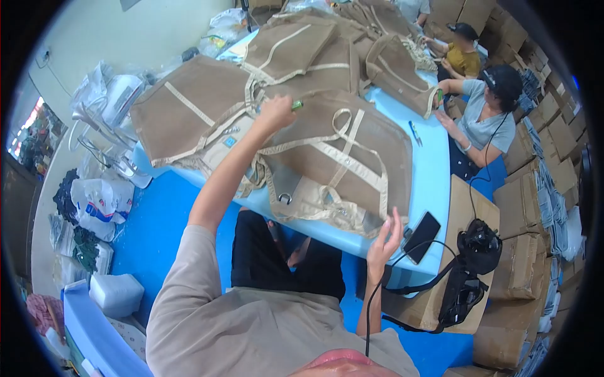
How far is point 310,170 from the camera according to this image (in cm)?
54.6

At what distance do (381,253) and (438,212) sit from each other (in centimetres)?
29.2

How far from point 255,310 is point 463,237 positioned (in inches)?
28.88

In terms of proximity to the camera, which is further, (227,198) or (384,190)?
(384,190)

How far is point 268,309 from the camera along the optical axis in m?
0.404

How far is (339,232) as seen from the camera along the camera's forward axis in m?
0.474

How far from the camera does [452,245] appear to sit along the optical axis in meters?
0.515

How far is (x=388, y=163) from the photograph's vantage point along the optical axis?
0.565 meters

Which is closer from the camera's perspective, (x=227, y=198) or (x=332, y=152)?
(x=227, y=198)

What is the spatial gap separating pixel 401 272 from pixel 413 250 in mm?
263

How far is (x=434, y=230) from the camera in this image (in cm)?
48.9

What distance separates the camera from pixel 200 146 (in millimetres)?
513

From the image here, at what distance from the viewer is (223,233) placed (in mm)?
1194

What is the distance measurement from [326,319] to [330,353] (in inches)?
20.47

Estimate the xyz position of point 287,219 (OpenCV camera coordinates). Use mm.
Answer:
(-28, 67, 460)

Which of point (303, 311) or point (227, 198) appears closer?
point (227, 198)

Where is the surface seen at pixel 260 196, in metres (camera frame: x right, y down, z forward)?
(-0.105, 0.013, 0.526)

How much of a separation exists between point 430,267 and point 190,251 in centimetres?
61.9

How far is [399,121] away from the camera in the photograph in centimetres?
64.6

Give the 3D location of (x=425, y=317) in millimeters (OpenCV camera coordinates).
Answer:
(409, 408, 424)

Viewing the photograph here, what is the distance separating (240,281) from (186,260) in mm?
387
